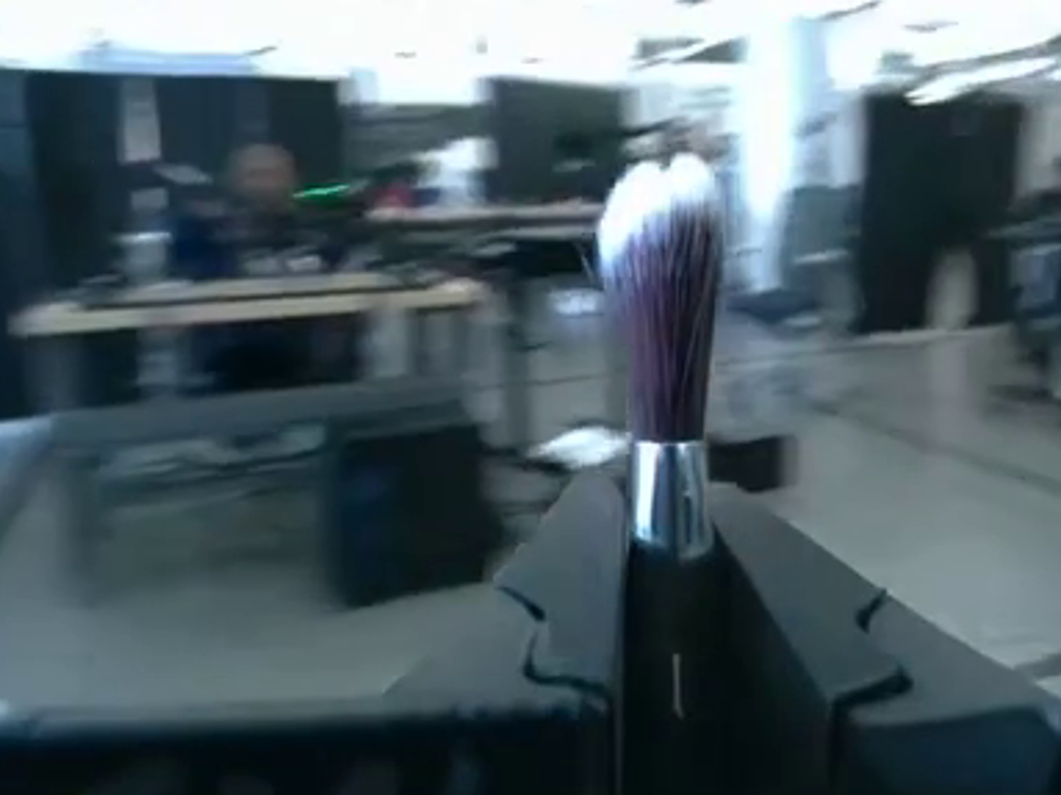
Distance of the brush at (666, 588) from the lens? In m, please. About 0.085 m.
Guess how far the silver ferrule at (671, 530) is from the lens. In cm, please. About 9.0 cm.
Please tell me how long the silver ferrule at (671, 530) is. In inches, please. About 0.4 in.
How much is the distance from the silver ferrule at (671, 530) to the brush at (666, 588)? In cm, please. About 0.7 cm.
